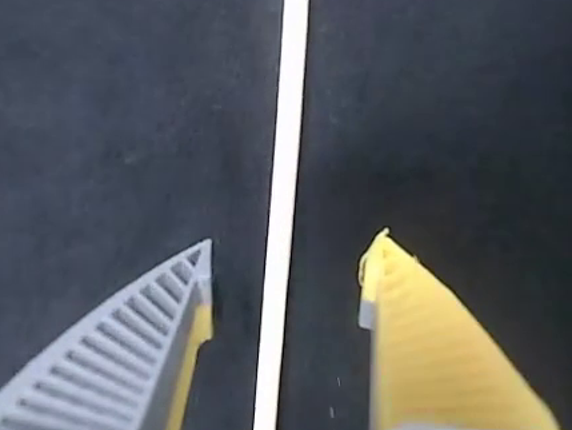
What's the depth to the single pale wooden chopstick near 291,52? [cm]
approximately 14.6cm
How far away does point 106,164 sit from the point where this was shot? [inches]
approximately 6.0in
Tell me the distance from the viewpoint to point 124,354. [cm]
approximately 9.8cm
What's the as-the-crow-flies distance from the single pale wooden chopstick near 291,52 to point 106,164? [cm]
approximately 5.4cm
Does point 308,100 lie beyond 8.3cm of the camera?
yes
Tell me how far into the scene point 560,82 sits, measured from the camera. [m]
approximately 0.147m
